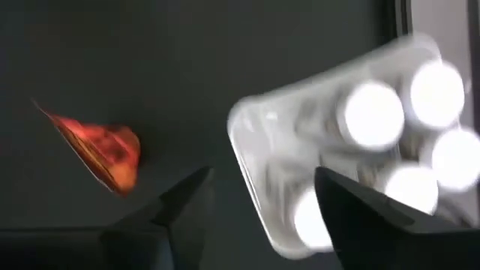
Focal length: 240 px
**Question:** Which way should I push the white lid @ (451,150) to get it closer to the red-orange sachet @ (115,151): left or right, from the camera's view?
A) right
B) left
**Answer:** B)

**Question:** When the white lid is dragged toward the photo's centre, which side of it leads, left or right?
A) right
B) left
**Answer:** B)

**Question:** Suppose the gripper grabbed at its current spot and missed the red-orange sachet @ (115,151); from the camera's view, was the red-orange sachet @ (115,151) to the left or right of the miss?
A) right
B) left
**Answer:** B)

